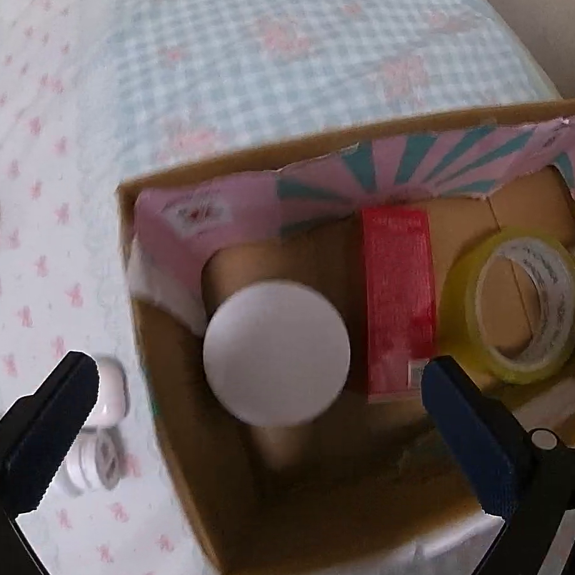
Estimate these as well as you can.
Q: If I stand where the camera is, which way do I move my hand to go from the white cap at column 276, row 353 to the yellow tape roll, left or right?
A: Right.
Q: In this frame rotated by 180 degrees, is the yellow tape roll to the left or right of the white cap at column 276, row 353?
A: Left.
